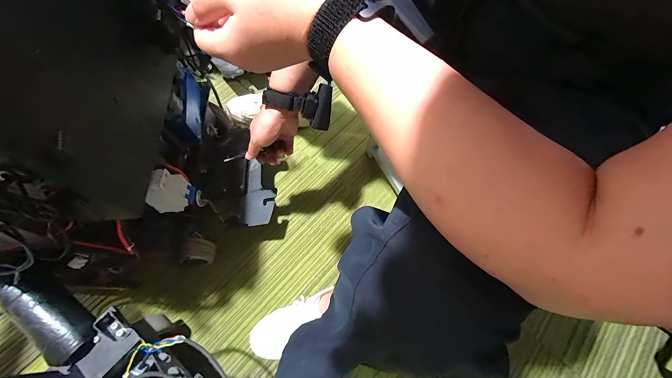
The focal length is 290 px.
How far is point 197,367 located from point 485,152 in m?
0.66

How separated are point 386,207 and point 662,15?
564 millimetres

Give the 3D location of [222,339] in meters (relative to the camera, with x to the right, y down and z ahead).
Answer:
(-0.241, 0.322, 0.619)

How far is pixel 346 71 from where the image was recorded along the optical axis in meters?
0.18

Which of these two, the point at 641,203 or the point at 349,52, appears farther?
the point at 349,52

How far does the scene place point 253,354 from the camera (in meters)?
0.61

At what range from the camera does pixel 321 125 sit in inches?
18.51

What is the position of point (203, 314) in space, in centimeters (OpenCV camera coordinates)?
(-29.2, 27.7, 64.0)

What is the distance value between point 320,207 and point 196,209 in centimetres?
29.1

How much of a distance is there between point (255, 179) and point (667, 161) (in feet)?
2.11

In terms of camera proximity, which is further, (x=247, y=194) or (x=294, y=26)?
(x=247, y=194)

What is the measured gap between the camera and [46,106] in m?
0.35

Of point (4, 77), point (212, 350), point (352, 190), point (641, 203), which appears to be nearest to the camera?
point (641, 203)

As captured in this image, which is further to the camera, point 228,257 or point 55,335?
point 228,257

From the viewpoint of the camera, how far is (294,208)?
744 millimetres

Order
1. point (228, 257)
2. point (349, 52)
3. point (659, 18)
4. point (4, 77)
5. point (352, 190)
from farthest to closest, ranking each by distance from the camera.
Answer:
1. point (352, 190)
2. point (228, 257)
3. point (4, 77)
4. point (659, 18)
5. point (349, 52)

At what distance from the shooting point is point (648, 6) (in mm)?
234

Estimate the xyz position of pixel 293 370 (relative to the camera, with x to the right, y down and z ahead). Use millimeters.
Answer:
(-46, 197, 313)

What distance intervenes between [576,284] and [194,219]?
1.943 ft

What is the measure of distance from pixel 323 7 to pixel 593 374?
2.878 feet

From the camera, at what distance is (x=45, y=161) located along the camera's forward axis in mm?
360

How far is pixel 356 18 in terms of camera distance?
17.5 centimetres

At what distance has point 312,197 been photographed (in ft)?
2.49
